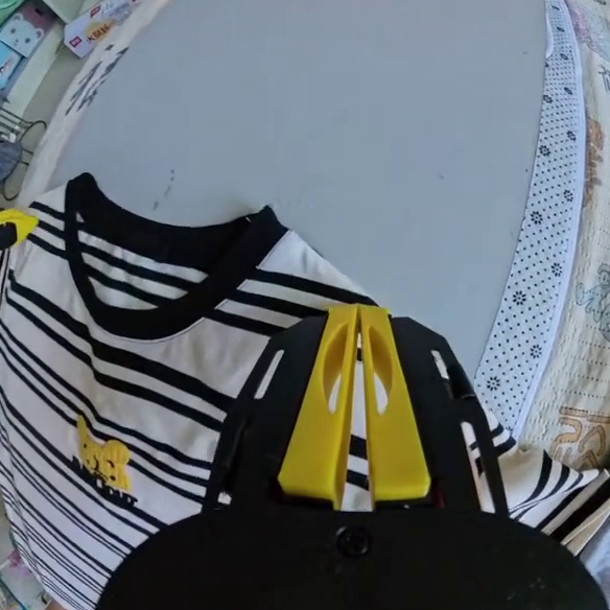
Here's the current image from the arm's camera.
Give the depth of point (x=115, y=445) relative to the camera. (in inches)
It's roughly 13.9in from the lens.
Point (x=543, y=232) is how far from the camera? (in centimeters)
Approximately 27.1cm.
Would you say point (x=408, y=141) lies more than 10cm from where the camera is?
Yes.
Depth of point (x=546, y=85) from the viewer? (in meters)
I'd say 0.269m.
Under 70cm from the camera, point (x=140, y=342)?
Yes.
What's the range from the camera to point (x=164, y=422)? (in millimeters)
It's 339mm away.
